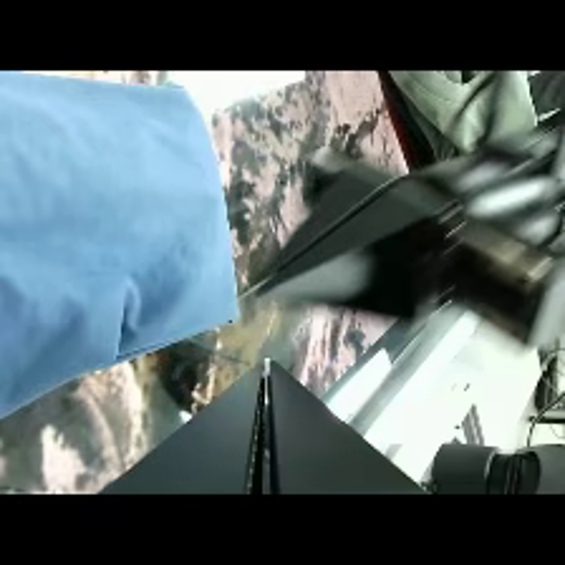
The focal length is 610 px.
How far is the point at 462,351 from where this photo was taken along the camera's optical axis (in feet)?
3.033

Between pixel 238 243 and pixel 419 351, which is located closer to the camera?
pixel 238 243

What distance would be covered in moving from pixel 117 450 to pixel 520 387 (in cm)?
89.6

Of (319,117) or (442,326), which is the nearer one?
(319,117)

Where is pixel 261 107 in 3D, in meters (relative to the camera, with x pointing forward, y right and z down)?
(0.574, -0.002, -0.175)

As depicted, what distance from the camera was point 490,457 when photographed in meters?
0.752

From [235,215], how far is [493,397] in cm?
66.6

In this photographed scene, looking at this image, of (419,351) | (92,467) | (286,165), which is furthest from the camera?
(419,351)

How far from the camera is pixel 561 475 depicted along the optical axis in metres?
0.691

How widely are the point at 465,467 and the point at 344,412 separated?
182mm

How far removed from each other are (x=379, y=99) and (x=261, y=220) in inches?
11.60

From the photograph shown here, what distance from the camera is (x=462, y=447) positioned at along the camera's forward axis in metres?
0.789

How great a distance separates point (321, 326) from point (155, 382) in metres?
0.258

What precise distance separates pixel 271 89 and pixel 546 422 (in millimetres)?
3249

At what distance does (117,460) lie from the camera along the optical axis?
43.7 centimetres

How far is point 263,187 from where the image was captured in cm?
57.3

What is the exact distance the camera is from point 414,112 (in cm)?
77.9

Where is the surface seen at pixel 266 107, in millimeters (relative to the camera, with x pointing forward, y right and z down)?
(580, 3, -177)

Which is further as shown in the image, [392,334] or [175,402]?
[392,334]

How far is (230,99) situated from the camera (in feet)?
1.777

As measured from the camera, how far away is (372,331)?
745 millimetres

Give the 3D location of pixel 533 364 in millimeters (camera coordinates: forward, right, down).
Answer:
(1177, 525, 141)

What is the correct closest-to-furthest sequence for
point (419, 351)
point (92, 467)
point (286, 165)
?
1. point (92, 467)
2. point (286, 165)
3. point (419, 351)
